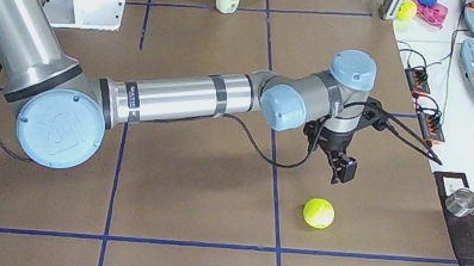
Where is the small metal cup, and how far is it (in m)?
(461, 202), 1.087 m
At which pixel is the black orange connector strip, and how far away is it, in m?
(430, 122), 1.287 m
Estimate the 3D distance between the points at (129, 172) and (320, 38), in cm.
74.0
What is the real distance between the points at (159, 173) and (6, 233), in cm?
38.4
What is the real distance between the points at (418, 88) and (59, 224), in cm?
112.6
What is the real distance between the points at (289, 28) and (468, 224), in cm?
74.3
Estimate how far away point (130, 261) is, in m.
0.995
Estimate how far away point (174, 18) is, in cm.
144.8
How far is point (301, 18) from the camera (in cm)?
144.9
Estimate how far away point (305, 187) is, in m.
1.100
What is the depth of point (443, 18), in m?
1.580
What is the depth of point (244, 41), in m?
1.391
